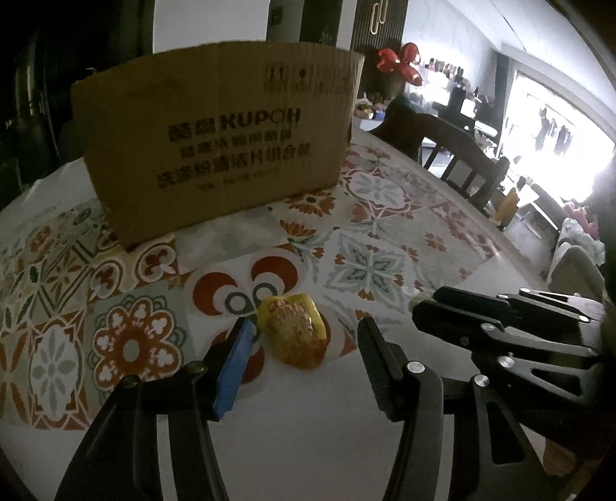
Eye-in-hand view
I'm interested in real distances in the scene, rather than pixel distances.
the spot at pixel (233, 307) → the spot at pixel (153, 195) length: 4 inches
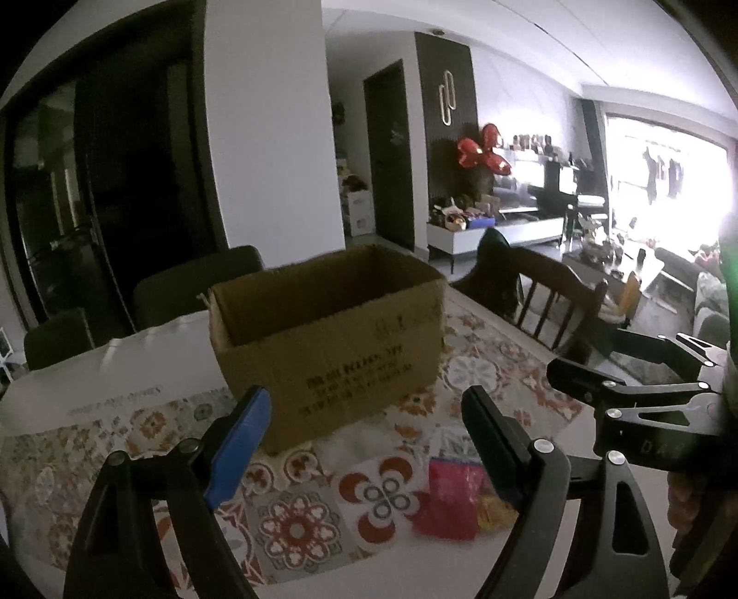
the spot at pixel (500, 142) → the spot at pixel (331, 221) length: 86 inches
